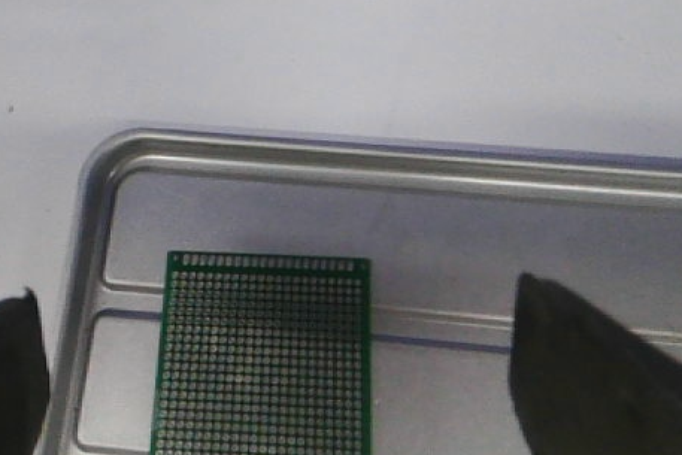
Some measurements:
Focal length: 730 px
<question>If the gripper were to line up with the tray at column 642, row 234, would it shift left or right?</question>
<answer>Right</answer>
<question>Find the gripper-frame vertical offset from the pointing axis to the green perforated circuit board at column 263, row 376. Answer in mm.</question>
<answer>Down: 63 mm</answer>
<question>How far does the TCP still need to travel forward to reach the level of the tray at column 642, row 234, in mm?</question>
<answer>95 mm</answer>
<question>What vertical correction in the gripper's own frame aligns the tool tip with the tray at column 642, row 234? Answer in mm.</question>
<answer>Down: 30 mm</answer>
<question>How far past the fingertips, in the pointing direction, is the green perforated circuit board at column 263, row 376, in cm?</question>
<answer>7.3 cm</answer>
